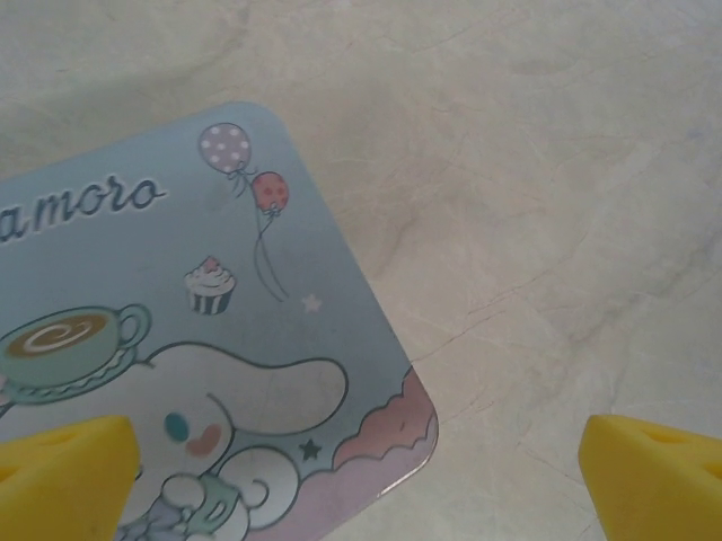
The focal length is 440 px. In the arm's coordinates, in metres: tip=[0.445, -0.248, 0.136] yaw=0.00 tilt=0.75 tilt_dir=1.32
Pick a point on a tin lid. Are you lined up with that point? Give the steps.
Tin lid: pixel (169, 293)
Spot straight below the gripper: (328, 427)
Offset right in the picture ≈ -0.046 m
Offset up in the picture ≈ 0.037 m
Picture right, in the arm's axes = (cos(yaw), sin(yaw)) = (cos(0.00), sin(0.00)) = (1.000, 0.000)
Picture up, in the arm's axes = (-sin(yaw), cos(yaw)) = (0.000, 1.000)
Move = offset right * picture right + offset up * picture up = -0.046 * (1.000, 0.000) + 0.037 * (0.000, 1.000) = (-0.046, 0.037) m
New position = tip + move = (0.445, -0.248) + (-0.046, 0.037) = (0.399, -0.211) m
Length of the move = sqrt((-0.046)^2 + 0.037^2) = 0.059 m
Lined up (within 0.02 m)? 0.059 >= 0.02, so no
